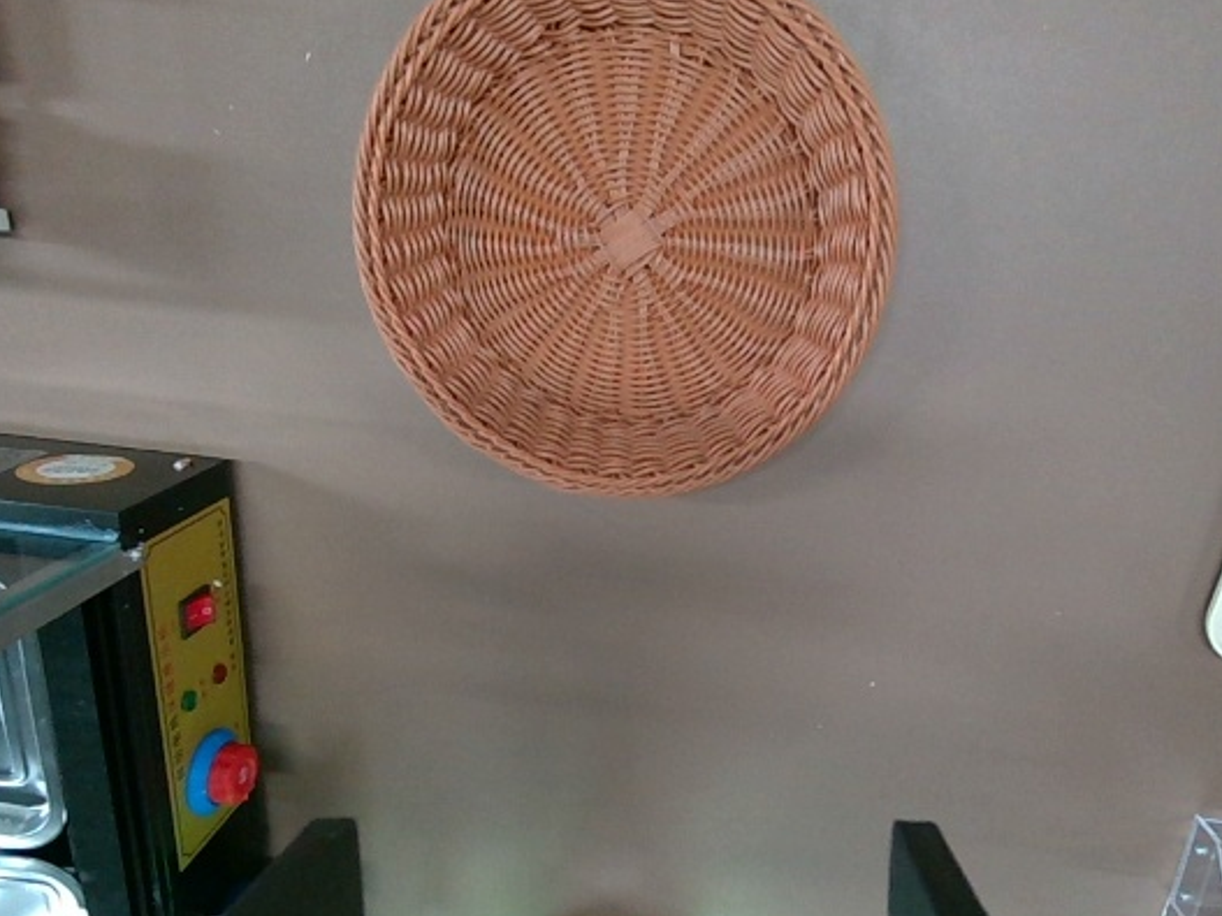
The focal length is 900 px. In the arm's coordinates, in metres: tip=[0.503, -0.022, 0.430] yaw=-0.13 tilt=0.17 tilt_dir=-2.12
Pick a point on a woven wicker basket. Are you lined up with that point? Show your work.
Woven wicker basket: pixel (624, 186)
Spot straight below the gripper: (720, 421)
Error right in the image ≈ -0.054 m
Error up in the image ≈ 0.133 m
Image right, in the arm's axes = (cos(yaw), sin(yaw)) = (cos(-0.13), sin(-0.13)) = (0.992, -0.130)
Image up, in the arm's axes = (-sin(yaw), cos(yaw)) = (0.130, 0.992)
Move = error right · image right + error up · image up = -0.054 · (0.992, -0.130) + 0.133 · (0.130, 0.992) = (-0.036, 0.139) m
Goal = tip + move = (0.503, -0.022) + (-0.036, 0.139) = (0.467, 0.117) m
Distance to move = √((-0.036)² + 0.139²) = 0.144 m
Lined up (within 0.02 m)? 0.144 ≥ 0.02, so no
